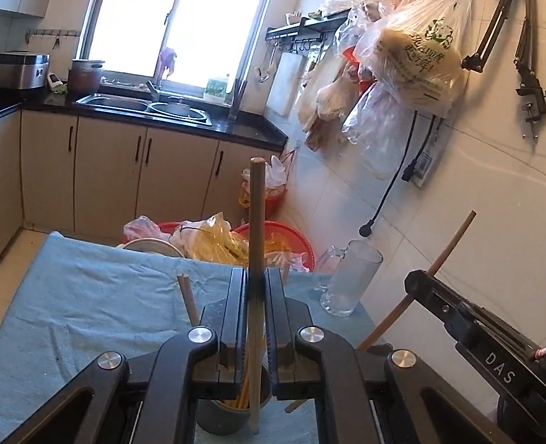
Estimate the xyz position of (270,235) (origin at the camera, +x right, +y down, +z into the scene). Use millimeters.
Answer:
(-11, 52, 1100)

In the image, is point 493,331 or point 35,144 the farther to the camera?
point 35,144

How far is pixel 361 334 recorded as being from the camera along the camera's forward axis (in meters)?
0.573

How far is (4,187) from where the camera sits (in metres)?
0.999

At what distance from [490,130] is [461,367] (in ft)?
1.663

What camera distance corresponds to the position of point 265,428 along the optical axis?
0.339 m

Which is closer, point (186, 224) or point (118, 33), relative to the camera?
point (186, 224)

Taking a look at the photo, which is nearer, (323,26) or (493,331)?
(493,331)

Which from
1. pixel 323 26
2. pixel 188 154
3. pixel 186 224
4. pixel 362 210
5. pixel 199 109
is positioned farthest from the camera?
pixel 199 109

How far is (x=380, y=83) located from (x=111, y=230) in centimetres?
152.1

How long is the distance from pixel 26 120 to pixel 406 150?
1667 millimetres

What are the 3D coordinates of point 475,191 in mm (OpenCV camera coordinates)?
(437, -57, 523)

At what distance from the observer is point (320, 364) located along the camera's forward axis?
7.0cm

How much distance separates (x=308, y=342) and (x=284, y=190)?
53.49 inches

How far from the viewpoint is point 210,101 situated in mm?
1833

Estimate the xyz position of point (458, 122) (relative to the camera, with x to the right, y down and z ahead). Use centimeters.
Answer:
(44.0, -22.3, 56.3)

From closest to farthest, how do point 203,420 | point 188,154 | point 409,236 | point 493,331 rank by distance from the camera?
1. point 493,331
2. point 203,420
3. point 409,236
4. point 188,154

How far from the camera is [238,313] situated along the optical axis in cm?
9.0

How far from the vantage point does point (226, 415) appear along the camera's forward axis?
10.79 inches

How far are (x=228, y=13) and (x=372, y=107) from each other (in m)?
1.528

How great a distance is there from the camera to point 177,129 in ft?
4.377

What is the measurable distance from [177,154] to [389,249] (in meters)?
1.101

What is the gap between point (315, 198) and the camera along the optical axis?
1163 mm
